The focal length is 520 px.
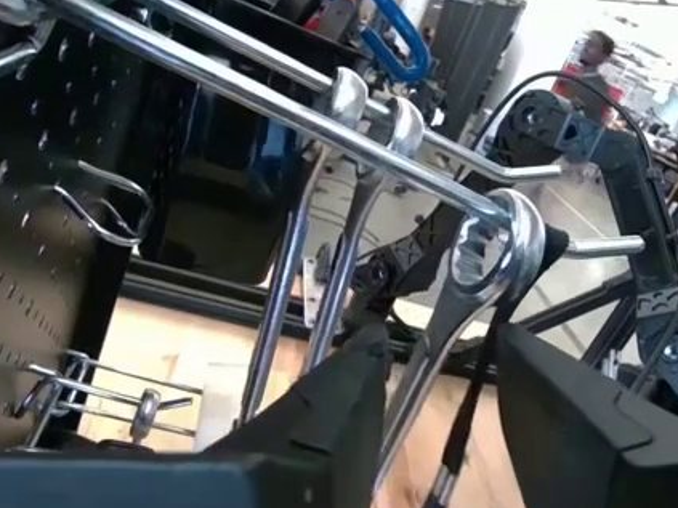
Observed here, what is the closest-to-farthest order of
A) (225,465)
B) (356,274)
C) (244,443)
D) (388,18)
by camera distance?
(225,465), (244,443), (388,18), (356,274)

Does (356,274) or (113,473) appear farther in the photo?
(356,274)

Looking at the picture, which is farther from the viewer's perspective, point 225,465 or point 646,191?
point 646,191

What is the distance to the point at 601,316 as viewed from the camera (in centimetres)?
88.5

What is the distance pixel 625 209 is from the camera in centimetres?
46.8

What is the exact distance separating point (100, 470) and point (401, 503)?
53.3 cm

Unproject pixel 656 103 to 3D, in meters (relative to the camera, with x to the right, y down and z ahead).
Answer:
(2.683, -1.279, 4.091)

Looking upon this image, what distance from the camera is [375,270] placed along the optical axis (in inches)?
26.67

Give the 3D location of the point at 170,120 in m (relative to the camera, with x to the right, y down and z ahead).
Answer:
(-0.076, -0.061, 0.248)

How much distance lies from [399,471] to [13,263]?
472 millimetres

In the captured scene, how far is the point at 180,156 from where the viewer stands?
0.251 metres

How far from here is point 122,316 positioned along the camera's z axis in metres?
0.621

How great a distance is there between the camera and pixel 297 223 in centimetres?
13.4

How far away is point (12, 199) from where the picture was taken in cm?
14.2

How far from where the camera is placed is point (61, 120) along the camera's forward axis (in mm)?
158

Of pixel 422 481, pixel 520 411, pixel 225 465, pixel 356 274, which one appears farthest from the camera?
pixel 356 274

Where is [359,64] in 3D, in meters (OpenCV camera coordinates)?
(0.011, -0.089, 0.244)

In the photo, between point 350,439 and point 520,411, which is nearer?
point 350,439

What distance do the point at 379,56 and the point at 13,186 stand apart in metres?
0.225

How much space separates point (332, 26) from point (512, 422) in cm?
23.3

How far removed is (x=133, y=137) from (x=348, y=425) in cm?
22.3

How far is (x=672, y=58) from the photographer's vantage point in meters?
3.960
